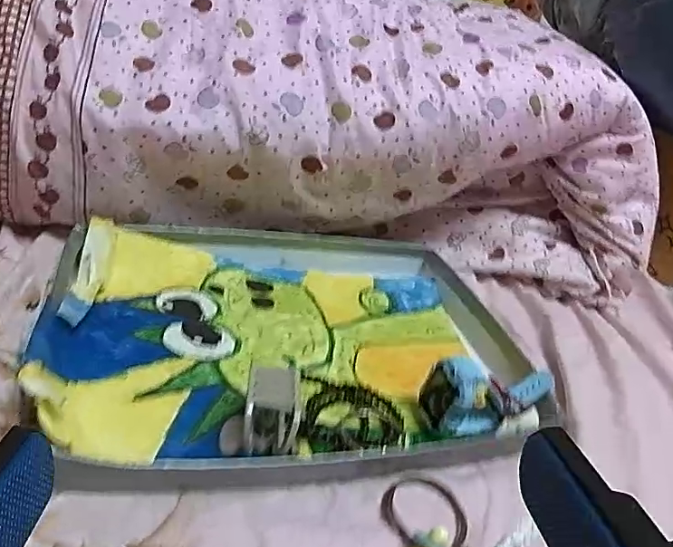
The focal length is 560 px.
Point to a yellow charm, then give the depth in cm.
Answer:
(426, 532), 29.6 cm

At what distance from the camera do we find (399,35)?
503 mm

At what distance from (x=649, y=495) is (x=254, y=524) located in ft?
0.941

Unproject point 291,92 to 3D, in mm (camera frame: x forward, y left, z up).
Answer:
(440, 35, 148)

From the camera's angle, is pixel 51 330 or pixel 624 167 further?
pixel 624 167

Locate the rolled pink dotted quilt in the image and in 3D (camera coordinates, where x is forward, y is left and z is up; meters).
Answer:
[323,87], at (0.452, 0.009, 0.157)

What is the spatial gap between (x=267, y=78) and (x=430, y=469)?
32.2 centimetres

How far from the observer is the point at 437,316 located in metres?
0.514

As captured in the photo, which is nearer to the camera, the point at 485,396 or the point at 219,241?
the point at 485,396

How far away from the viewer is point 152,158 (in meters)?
0.422

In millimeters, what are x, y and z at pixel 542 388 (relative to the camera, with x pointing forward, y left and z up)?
(396, -157, -86)

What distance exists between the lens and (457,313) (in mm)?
509

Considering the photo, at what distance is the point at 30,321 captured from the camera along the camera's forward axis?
351mm

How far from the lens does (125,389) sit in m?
0.336

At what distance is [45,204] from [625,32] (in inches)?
27.96

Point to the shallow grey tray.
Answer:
[495,315]

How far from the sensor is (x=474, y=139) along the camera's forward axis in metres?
0.482

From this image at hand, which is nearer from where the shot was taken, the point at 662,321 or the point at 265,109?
the point at 265,109

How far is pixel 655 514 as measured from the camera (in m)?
0.326

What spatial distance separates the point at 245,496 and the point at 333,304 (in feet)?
0.731
